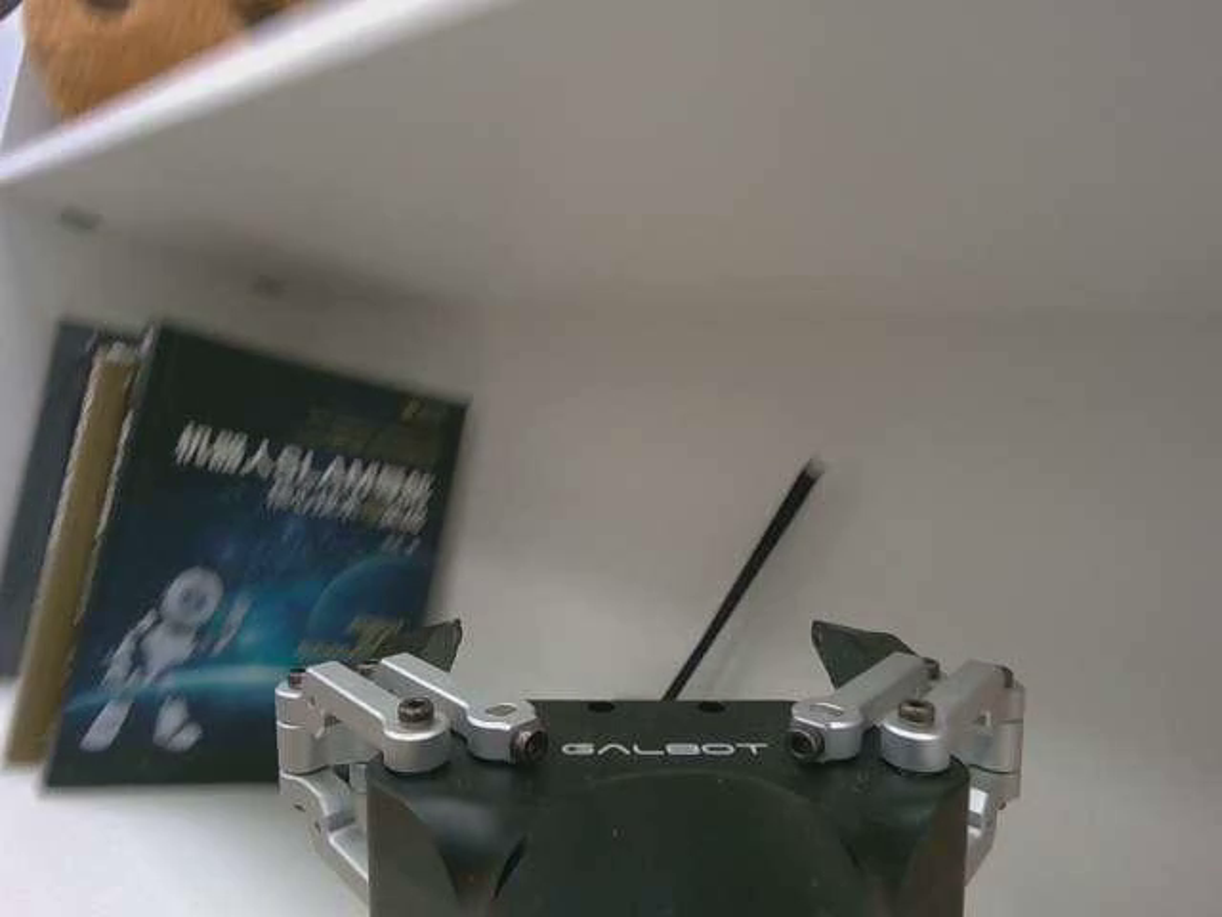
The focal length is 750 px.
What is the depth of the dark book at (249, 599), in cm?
43.3
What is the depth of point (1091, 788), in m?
0.268
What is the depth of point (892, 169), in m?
0.193
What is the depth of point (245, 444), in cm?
43.4
